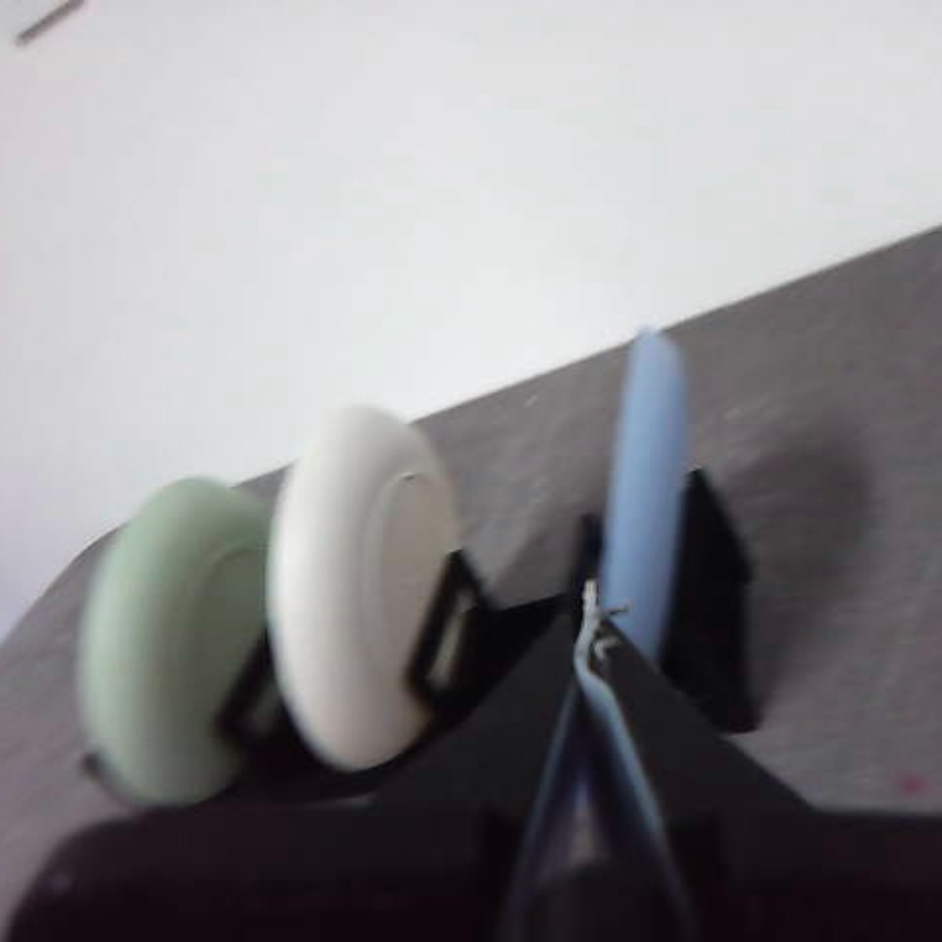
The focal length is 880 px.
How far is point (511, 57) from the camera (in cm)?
72.0
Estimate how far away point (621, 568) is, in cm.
34.4
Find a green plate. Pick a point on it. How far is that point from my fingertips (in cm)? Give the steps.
Where the fingertips would meet: at (585, 638), depth ~ 13.4 cm
Green plate: at (175, 603), depth ~ 48.6 cm
Ahead = object depth - fingertip depth = 48.6 - 13.4 = 35.2 cm
Right of the fingertips ~ -22.5 cm
Down from the fingertips ~ 4.8 cm
Straight-line distance = sqrt(ahead**2 + right**2 + down**2) = sqrt(35.2**2 + (-22.5)**2 + 4.8**2) = 42.1 cm
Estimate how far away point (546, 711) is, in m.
0.098
